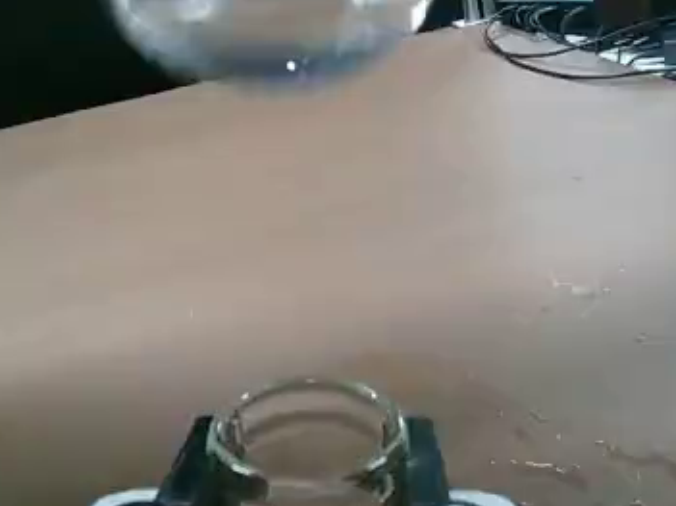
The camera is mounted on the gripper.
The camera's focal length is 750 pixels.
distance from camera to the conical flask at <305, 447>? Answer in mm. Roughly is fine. 167 mm
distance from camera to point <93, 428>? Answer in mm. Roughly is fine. 441 mm
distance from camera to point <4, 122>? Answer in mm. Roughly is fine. 1236 mm
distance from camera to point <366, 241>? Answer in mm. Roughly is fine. 597 mm
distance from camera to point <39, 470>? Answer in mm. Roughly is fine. 416 mm
